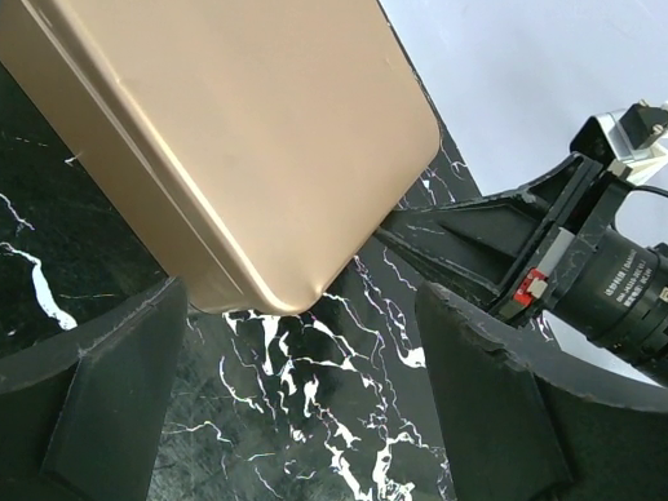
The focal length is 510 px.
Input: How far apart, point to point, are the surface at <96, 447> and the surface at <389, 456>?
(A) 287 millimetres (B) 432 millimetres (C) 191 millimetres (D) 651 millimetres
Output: A
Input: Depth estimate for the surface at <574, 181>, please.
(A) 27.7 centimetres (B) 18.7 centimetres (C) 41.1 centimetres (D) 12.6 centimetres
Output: A
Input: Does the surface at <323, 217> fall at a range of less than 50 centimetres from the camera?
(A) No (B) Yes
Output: B
